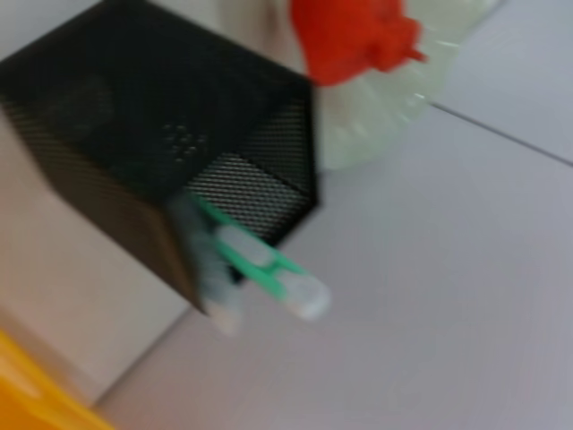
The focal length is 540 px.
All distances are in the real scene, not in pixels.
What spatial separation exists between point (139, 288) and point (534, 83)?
0.38 metres

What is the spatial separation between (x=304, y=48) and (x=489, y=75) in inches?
10.34

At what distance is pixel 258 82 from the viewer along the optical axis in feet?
0.62

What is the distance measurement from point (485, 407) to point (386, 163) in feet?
0.67

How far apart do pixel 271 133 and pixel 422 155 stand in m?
0.26

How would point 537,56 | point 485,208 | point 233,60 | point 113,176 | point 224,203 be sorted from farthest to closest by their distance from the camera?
point 537,56 → point 485,208 → point 224,203 → point 233,60 → point 113,176

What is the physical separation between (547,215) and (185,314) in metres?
0.28

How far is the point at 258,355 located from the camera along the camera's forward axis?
0.38 meters

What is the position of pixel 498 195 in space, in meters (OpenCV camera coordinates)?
(0.159, -0.016, 0.422)

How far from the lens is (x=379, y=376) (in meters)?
0.35

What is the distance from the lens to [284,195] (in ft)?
0.81

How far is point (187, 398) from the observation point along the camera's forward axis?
37.0 cm

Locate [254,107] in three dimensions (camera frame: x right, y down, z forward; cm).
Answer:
(-1.3, -3.7, 18.3)

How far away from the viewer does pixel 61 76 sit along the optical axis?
0.655 feet

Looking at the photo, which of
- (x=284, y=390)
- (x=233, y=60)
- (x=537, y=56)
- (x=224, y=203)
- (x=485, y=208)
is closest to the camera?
(x=233, y=60)

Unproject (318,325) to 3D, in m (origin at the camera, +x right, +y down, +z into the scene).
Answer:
(0.018, 0.077, 0.382)

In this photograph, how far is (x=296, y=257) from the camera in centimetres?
41.7

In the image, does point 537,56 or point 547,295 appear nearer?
point 547,295

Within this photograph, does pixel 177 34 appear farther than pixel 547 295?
No

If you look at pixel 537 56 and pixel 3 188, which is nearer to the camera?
pixel 3 188

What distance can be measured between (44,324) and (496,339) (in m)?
0.28

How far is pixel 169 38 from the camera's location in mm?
206

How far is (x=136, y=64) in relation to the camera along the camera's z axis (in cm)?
19.9
